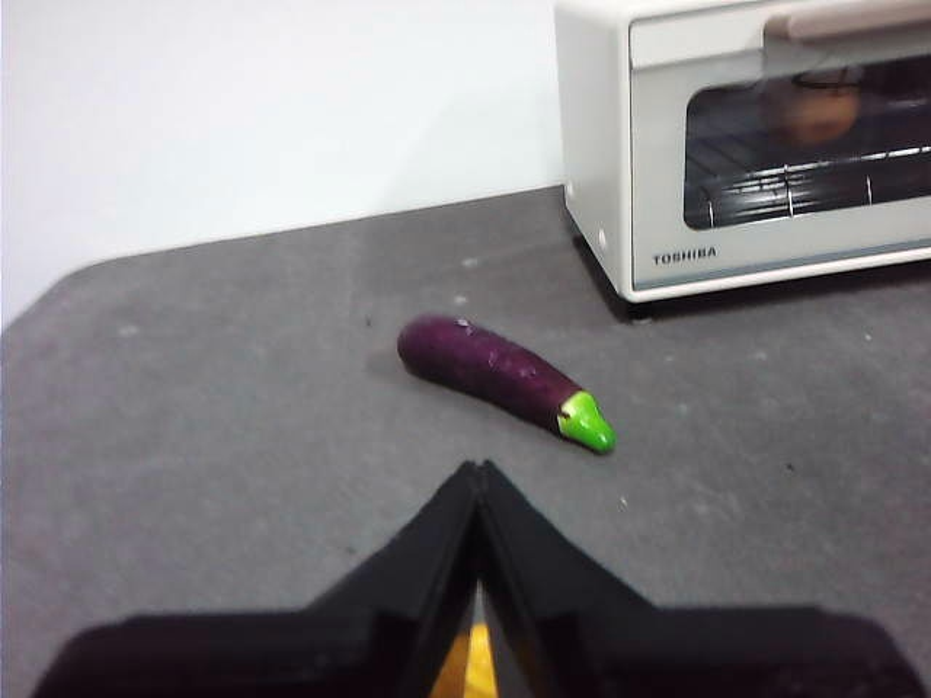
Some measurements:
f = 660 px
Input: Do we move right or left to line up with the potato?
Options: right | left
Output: right
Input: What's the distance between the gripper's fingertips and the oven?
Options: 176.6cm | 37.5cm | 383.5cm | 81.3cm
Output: 37.5cm
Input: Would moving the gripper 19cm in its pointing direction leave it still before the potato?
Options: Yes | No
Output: Yes
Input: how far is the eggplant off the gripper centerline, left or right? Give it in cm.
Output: right by 1.4cm
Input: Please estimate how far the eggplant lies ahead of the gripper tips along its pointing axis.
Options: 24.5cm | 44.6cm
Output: 24.5cm
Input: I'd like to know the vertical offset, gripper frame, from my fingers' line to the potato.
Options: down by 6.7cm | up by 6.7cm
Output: up by 6.7cm
